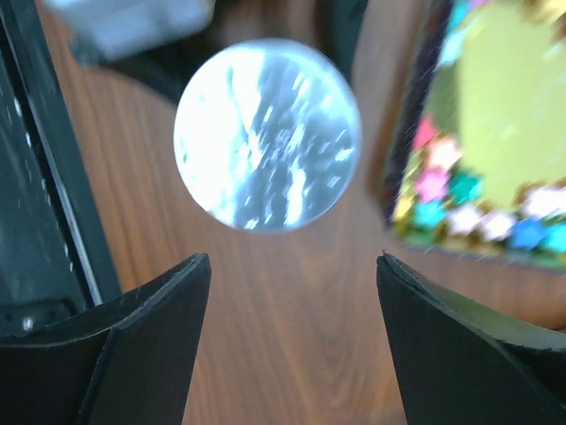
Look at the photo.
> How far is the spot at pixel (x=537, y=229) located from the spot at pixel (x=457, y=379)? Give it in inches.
approx. 9.5 inches
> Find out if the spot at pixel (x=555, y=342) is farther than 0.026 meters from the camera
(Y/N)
Y
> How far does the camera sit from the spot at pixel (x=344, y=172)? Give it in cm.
approx. 17.2 centimeters
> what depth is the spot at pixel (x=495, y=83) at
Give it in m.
approx. 0.243 meters
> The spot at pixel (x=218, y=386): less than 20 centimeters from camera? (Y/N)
N
